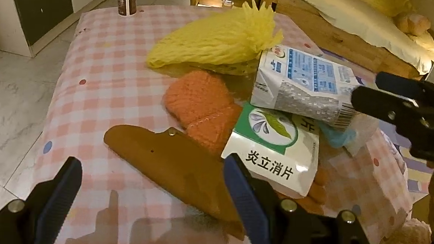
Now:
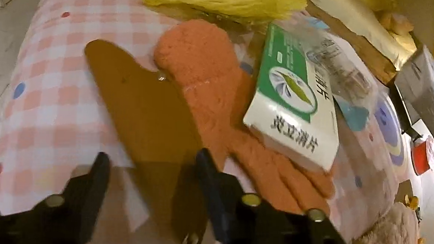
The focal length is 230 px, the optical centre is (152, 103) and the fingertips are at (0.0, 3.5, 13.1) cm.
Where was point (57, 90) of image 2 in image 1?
[77, 148]
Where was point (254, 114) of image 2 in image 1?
[230, 151]
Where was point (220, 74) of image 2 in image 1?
[217, 111]
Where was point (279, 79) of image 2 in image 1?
[259, 118]
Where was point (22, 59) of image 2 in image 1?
[50, 120]
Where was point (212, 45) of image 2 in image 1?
[209, 89]
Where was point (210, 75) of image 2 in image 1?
[208, 113]
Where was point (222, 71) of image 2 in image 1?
[218, 108]
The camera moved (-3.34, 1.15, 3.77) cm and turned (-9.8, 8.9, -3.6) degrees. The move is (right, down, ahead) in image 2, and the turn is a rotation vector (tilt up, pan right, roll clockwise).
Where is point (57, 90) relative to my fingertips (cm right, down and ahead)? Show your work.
In image 1: (77, 148)
Lens distortion: small
Without the rotation = (77, 148) rotated by (9.8, -8.9, 3.6) degrees = (35, 104)
Disparity in x = 35 - 57 = -22 px
Pixels from centre = 35 - 152 = -117 px
Depth = (focal length · move right - pixels from centre · move ahead) / disparity = (230 · (-3.34) - (-117) · 3.77) / (-22) = (-768.2 - (-441.09)) / (-22) = -327.11 / (-22) = 14.9 cm
Right of the camera ≈ -6.5 cm
Down from the camera ≈ -0.9 cm
Offset = (right, down, depth) - fingertips = (-6.5, -0.9, 14.9) - (0.0, 3.5, 13.1) = (-6.5, -4.4, 1.8) cm
Is that point where the fingertips would close? no
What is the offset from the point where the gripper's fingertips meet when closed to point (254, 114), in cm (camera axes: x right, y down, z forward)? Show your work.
In image 1: (230, 151)
Lens distortion: small
Without the rotation = (230, 151) rotated by (9.8, -8.9, 3.6) degrees = (189, 113)
Disparity in x = 189 - 254 = -65 px
Pixels from centre = 189 - 152 = 37 px
Depth = (focal length · move right - pixels from centre · move ahead) / disparity = (230 · (-3.34) - 37 · 3.77) / (-65) = (-768.2 - 139.49) / (-65) = -907.69 / (-65) = 14.0 cm
Right of the camera ≈ 6.7 cm
Down from the camera ≈ 0.8 cm
Offset = (right, down, depth) - fingertips = (6.7, 0.8, 14.0) - (0.0, 3.5, 13.1) = (6.7, -2.7, 0.9) cm
Is that point where the fingertips would close? no
